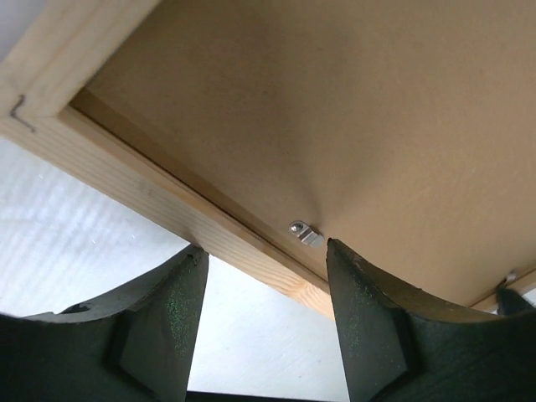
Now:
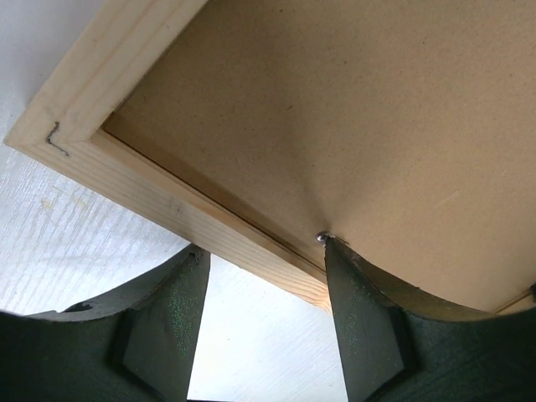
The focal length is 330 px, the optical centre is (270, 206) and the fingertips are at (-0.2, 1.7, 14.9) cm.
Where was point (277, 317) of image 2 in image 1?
[246, 303]
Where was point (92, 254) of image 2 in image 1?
[44, 218]
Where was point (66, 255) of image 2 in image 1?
[14, 218]
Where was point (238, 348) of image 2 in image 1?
[204, 334]
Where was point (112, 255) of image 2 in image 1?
[67, 221]
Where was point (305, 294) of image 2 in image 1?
[278, 285]
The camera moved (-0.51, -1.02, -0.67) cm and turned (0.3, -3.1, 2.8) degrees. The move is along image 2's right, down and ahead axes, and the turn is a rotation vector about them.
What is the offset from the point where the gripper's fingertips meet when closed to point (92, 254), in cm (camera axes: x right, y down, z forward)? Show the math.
Same point in image 1: (44, 218)
Lens distortion: small
Without the rotation = (44, 218) rotated by (-0.3, 3.1, -2.8) degrees = (70, 230)
Parallax in y = 230 - 254 = -24 px
Pixels from centre = 230 - 206 = 24 px
Depth = (focal length * move down - pixels from centre * move ahead) / parallax = (330 * (-1.02) - 24 * (-0.67)) / (-24) = (-336.6 - (-16.08)) / (-24) = -320.52 / (-24) = 13.4 cm
Right of the camera = (x - centre x) * depth / focal length = (92 - 270) * 13.4 / 330 = -7.2 cm
Down from the camera = (y - centre y) * depth / focal length = (254 - 206) * 13.4 / 330 = 1.9 cm
From the fingertips = (right, down, depth) - fingertips = (-7.2, 1.9, 13.4) - (-0.2, 1.7, 14.9) = (-7.0, 0.2, -1.5) cm
Would closing now pinch that exact spot? no
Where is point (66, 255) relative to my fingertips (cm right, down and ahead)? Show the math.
Same point in image 1: (14, 218)
Lens distortion: small
Without the rotation = (14, 218) rotated by (-0.3, 3.1, -2.8) degrees = (42, 231)
Parallax in x = 42 - 66 = -24 px
Pixels from centre = 42 - 270 = -228 px
Depth = (focal length * move right - pixels from centre * move ahead) / parallax = (330 * (-0.51) - (-228) * (-0.67)) / (-24) = (-168.3 - 152.76) / (-24) = -321.06 / (-24) = 13.4 cm
Right of the camera = (x - centre x) * depth / focal length = (66 - 270) * 13.4 / 330 = -8.3 cm
Down from the camera = (y - centre y) * depth / focal length = (255 - 206) * 13.4 / 330 = 2.0 cm
From the fingertips = (right, down, depth) - fingertips = (-8.3, 2.0, 13.4) - (-0.2, 1.7, 14.9) = (-8.1, 0.3, -1.5) cm
Would closing now pinch that exact spot? no
